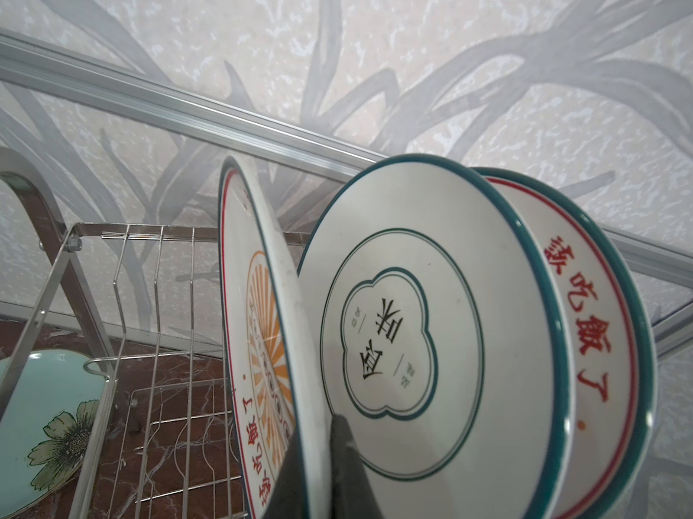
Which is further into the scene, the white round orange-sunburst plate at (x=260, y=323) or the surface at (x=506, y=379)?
Looks like the white round orange-sunburst plate at (x=260, y=323).
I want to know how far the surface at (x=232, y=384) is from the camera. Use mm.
198 millimetres.
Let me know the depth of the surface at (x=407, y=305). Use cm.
The surface at (x=407, y=305) sits about 17.1 centimetres away.
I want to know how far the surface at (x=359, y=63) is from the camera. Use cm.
27.6 centimetres or so.
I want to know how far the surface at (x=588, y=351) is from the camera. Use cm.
Around 13.8 centimetres.
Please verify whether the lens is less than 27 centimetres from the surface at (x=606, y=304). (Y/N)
Y.
